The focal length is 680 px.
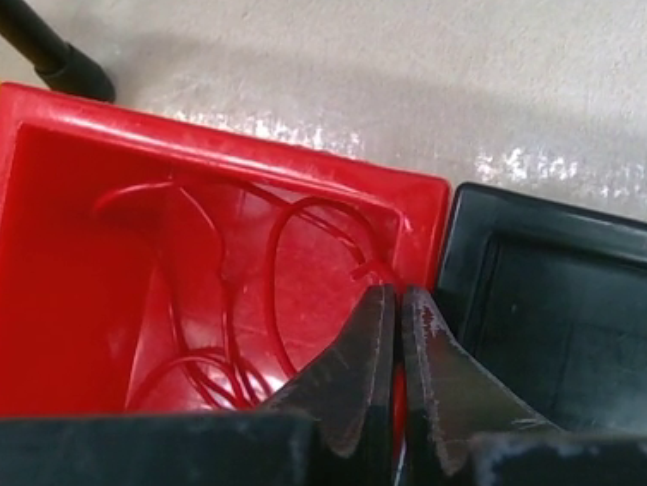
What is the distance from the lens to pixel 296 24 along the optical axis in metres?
0.240

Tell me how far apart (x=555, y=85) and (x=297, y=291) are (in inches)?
4.44

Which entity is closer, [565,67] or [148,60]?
[565,67]

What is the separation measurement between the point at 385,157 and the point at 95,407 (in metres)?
0.132

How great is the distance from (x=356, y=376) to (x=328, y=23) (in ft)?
0.567

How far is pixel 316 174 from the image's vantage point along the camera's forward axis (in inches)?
6.27

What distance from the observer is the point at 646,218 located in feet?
0.685

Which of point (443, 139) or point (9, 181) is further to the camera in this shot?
point (443, 139)

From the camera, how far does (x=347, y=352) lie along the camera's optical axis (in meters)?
0.103

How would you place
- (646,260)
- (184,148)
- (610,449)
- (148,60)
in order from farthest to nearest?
(148,60) > (184,148) > (646,260) > (610,449)

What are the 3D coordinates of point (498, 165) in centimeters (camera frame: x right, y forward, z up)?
(5.9, 22.2, 2.6)

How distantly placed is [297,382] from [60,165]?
127 mm

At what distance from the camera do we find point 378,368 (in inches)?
3.81

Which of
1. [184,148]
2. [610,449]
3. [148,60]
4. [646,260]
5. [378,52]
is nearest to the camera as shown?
[610,449]

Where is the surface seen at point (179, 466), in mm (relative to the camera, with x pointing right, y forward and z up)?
(-7, 34, -11)

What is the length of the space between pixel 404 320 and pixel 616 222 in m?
0.054

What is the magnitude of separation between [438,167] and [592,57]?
0.062 metres

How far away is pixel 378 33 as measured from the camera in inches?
9.12

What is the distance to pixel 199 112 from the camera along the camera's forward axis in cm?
25.2

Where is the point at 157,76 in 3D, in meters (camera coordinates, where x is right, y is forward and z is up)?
(-0.061, 0.257, 0.062)

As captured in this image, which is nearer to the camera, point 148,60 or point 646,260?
point 646,260

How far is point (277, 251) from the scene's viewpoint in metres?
0.243

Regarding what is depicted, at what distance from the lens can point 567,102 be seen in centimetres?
21.4
